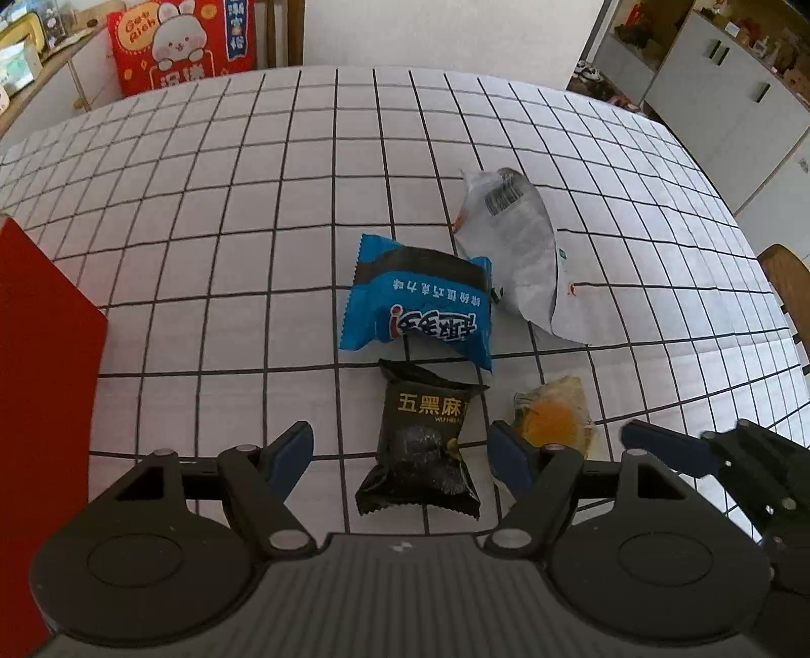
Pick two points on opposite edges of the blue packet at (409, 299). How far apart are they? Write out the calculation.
True size ≈ 7.0 cm
Edge pixels: (350, 291), (491, 311)
Apparent size = sqrt((491 - 350)^2 + (311 - 291)^2) = 142 px
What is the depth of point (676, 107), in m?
1.413
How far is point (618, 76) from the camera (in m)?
1.754
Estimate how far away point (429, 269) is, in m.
0.175
